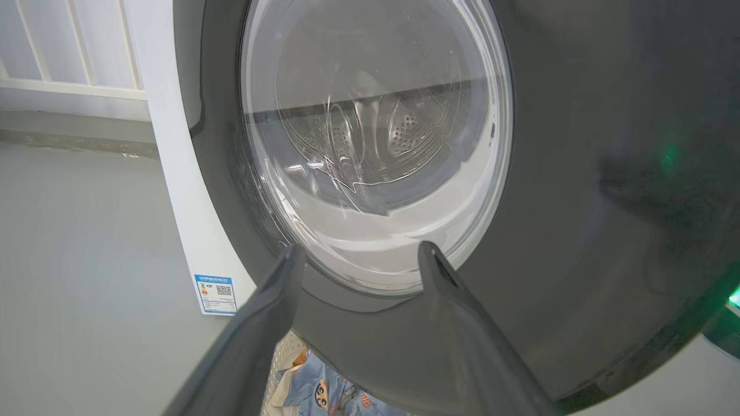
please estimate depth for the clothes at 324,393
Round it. Approx. 42 centimetres
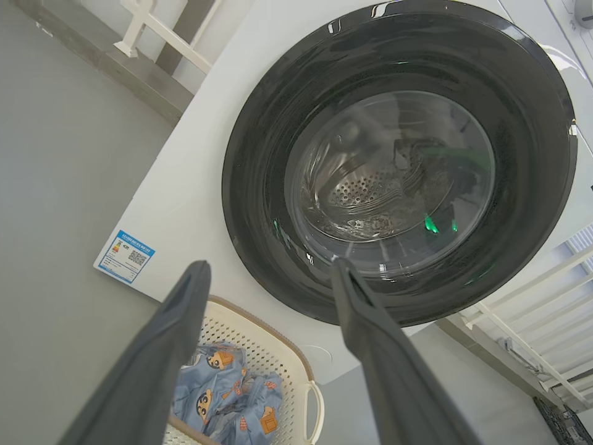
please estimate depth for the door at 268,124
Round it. Approx. 37 centimetres
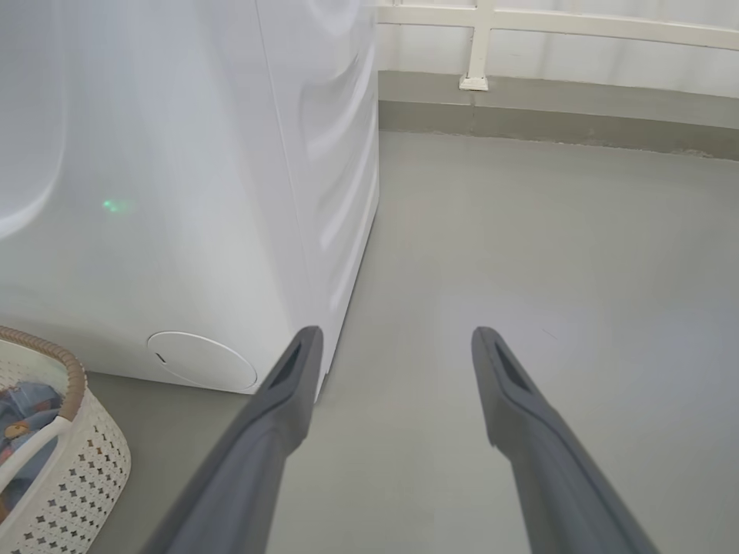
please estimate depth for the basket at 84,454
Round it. Approx. 30 centimetres
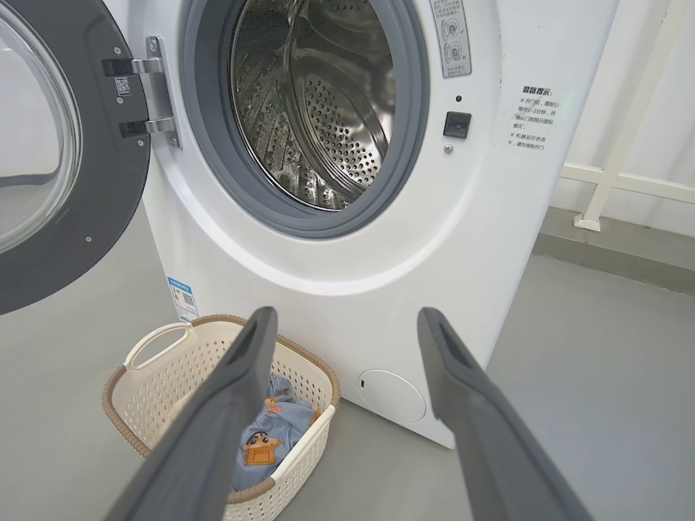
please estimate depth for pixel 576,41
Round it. Approx. 24 centimetres
